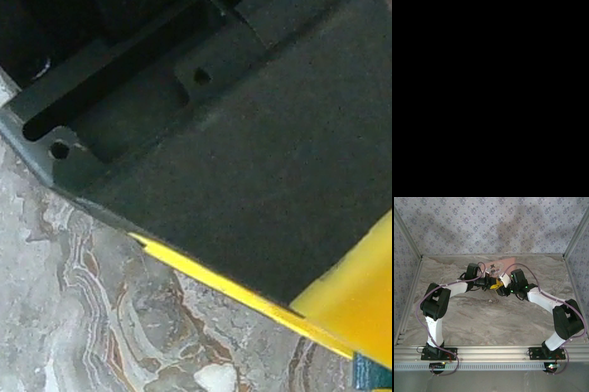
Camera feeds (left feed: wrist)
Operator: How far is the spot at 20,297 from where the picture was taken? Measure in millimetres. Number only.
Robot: 264
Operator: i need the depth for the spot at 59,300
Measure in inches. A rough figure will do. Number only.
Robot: 10
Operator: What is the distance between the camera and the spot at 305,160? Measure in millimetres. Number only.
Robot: 70
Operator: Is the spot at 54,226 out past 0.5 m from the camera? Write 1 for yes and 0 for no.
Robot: 0
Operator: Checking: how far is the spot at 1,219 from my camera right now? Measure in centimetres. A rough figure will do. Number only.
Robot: 29
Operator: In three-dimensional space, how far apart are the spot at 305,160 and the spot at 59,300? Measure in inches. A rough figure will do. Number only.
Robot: 8
